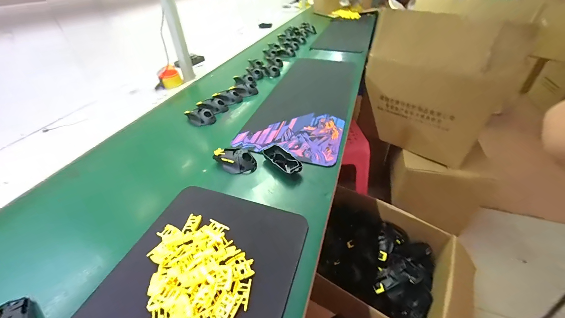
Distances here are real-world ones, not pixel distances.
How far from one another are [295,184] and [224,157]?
191mm

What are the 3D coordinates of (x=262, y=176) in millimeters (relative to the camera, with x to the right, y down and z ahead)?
(-49, 44, 601)

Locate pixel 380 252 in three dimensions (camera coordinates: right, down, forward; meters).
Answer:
(0.352, 0.336, 0.878)

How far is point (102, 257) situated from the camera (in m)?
0.891

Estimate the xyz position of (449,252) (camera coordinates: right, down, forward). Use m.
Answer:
(0.577, 0.321, 0.840)

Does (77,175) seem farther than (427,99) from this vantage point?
No

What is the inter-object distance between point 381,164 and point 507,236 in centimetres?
74.0

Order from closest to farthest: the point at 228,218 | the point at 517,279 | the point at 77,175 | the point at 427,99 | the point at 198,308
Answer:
the point at 198,308 < the point at 228,218 < the point at 77,175 < the point at 427,99 < the point at 517,279

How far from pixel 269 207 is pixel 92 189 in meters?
0.790

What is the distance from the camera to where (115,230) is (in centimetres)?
95.3

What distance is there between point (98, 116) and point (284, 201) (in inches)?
32.84

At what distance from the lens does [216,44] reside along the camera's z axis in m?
1.828

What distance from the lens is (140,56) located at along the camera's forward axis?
1044 millimetres

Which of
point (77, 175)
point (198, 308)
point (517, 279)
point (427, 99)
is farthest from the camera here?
point (517, 279)

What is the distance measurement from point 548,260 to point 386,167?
2.849 feet

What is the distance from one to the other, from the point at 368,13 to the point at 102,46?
76.47 inches

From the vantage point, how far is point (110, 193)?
3.144 feet

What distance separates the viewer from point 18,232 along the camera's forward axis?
69.3 cm

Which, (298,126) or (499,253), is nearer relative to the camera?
(298,126)

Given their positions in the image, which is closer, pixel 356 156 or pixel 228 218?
pixel 228 218

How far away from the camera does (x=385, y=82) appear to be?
1186 mm

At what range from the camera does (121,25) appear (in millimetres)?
964

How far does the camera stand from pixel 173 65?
1.036m
